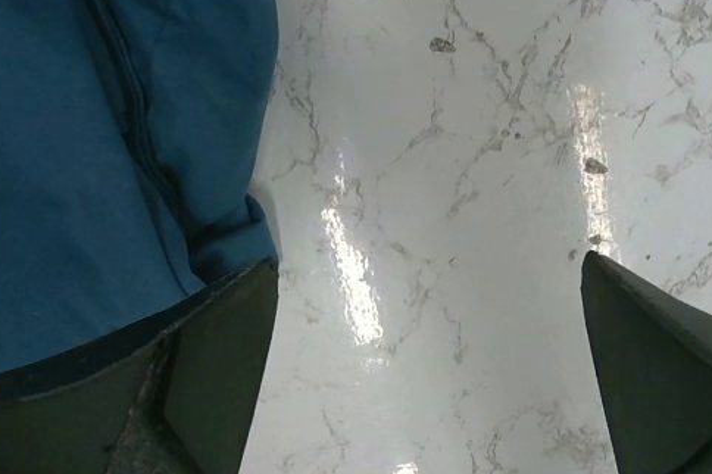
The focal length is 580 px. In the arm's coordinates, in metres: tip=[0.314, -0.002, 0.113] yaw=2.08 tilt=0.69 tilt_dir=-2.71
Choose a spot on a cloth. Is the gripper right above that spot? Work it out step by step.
Cloth: at (116, 24)
Going straight down, the gripper lands at: (415, 193)
Error right in the image ≈ -0.106 m
Error up in the image ≈ 0.068 m
Image right, in the arm's axes = (cos(yaw), sin(yaw)) = (cos(2.08), sin(2.08)) = (-0.487, 0.873)
Image up, in the arm's axes = (-sin(yaw), cos(yaw)) = (-0.873, -0.487)
Move = error right * image right + error up * image up = -0.106 * (-0.487, 0.873) + 0.068 * (-0.873, -0.487) = (-0.008, -0.126) m
Target = tip + move = (0.314, -0.002) + (-0.008, -0.126) = (0.306, -0.128) m
Length of the move = sqrt((-0.008)^2 + (-0.126)^2) = 0.126 m
Lined up (within 0.02 m)? 0.126 >= 0.02, so no
